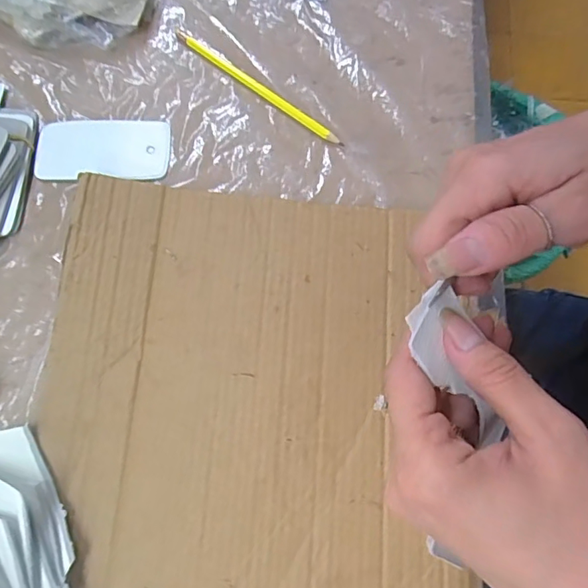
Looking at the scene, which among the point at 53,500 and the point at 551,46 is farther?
the point at 551,46

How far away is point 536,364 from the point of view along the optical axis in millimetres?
412

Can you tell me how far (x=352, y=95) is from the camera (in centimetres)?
40.2

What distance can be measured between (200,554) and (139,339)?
0.145 meters

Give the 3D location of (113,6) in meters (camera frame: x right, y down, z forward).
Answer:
(-0.146, -0.232, 0.400)

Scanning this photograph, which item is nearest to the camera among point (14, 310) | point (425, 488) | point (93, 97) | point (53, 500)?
point (425, 488)

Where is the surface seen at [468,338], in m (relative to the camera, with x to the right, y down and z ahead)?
(0.068, 0.017, 0.194)

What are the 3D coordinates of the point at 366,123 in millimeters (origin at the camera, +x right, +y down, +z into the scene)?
(57, -134, 391)

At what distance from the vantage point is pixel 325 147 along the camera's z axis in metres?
0.388

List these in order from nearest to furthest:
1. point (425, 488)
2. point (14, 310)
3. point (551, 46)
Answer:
point (425, 488)
point (14, 310)
point (551, 46)

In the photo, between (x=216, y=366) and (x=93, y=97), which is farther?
(x=93, y=97)

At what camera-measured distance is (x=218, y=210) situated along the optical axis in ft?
1.216

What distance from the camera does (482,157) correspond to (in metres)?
0.204

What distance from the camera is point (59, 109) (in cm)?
40.2

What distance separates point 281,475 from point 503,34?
142.2 centimetres

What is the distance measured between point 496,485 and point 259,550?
0.196 metres

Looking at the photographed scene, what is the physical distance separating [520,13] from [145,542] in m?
1.559

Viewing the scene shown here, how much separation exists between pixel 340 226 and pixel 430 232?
15.8 cm

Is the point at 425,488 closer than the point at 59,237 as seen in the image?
Yes

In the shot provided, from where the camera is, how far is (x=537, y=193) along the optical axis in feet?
0.641

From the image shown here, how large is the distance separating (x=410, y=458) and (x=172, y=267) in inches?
9.40

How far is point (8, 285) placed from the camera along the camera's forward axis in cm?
36.2

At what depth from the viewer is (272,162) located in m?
0.386
